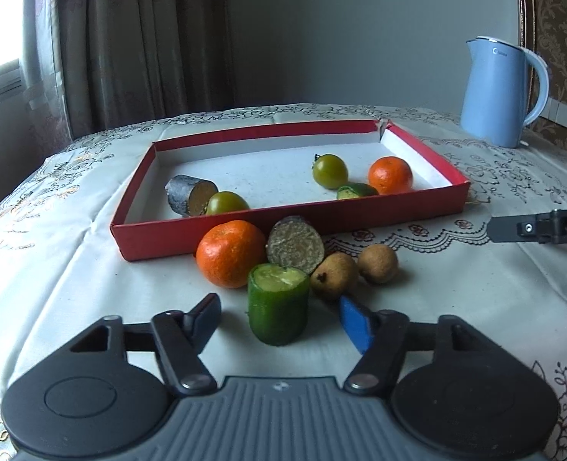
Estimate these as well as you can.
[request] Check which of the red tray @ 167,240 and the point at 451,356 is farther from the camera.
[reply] The red tray @ 167,240.
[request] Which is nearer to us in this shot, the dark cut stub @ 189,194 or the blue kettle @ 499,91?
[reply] The dark cut stub.
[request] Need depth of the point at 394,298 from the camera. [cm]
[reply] 17.0 cm.
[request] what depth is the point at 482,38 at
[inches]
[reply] 15.1 in.
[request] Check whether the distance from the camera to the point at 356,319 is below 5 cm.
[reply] No.
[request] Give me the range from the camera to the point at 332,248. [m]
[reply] 0.212 m.
